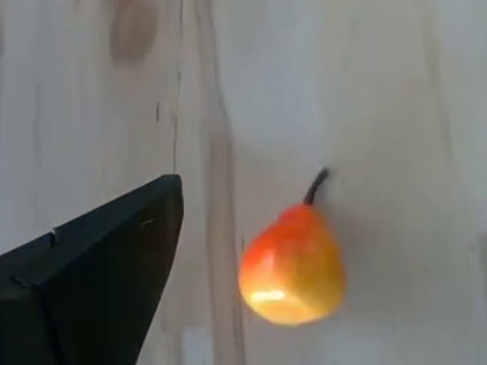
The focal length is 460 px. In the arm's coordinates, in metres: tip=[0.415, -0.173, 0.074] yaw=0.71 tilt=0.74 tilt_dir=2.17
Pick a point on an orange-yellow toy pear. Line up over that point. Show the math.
Orange-yellow toy pear: at (289, 268)
Spot straight below the gripper: (323, 227)
Gap right in the picture ≈ -0.011 m
Gap up in the picture ≈ -0.013 m
Picture right, in the arm's axes = (cos(yaw), sin(yaw)) = (cos(0.71), sin(0.71)) = (0.758, 0.652)
Picture up, in the arm's axes = (-sin(yaw), cos(yaw)) = (-0.652, 0.758)
Move = gap right × picture right + gap up × picture up = -0.011 × (0.758, 0.652) + (-0.013) × (-0.652, 0.758) = (0.000, -0.017) m
Goal = tip + move = (0.415, -0.173) + (0.000, -0.017) = (0.415, -0.190) m
Distance to move = √(0.000² + (-0.017)²) = 0.017 m
Already lined up (within 0.02 m)? 0.017 < 0.02, so yes
